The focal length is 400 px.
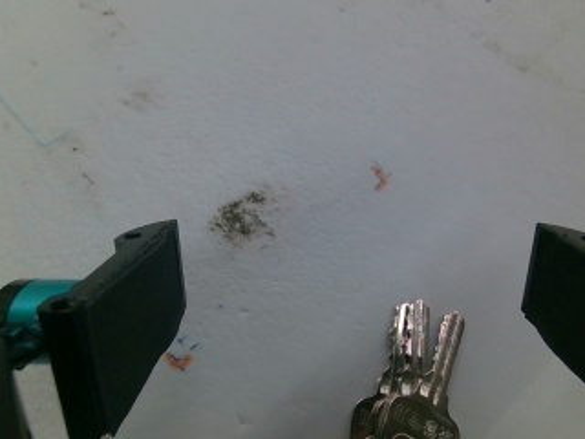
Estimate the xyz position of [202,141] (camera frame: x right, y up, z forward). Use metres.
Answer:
(-0.037, 0.032, 0.164)

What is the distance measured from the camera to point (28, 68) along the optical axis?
0.594ft

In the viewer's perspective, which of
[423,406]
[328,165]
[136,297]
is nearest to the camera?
[136,297]

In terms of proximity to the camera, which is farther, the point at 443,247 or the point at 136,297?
the point at 443,247

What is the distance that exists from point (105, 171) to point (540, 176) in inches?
6.86

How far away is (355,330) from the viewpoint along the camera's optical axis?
0.439ft

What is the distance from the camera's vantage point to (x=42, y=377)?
0.114m

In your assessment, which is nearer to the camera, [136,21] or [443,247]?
[443,247]

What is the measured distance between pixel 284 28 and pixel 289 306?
13.1 cm

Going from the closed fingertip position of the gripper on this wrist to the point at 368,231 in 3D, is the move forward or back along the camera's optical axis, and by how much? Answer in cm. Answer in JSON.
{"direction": "forward", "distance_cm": 3.5}

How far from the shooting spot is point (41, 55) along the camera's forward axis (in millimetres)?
184

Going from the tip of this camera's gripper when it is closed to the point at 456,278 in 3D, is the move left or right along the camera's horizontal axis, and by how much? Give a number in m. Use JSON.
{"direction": "right", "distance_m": 0.043}

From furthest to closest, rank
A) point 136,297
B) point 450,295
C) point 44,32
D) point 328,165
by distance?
point 44,32 > point 328,165 > point 450,295 > point 136,297

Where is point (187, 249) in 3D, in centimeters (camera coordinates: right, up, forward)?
(-3.8, -1.1, 14.7)

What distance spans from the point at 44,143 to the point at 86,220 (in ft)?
0.136

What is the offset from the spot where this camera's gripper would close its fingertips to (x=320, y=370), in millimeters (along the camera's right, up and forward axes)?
(-7, -42, 17)

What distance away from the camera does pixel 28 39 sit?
188 mm

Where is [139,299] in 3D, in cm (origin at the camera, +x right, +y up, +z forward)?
(-2.9, -1.5, 7.8)

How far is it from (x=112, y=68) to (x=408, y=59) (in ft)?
0.438

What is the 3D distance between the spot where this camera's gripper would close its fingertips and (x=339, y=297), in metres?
0.032

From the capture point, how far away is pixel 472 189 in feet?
0.502

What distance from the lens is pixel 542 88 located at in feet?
0.564

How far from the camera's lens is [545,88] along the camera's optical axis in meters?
0.172

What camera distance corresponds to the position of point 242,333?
0.135 meters

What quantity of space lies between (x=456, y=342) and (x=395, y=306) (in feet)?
0.075

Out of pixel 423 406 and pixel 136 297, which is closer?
pixel 136 297

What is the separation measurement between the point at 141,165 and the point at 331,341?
10.0 centimetres
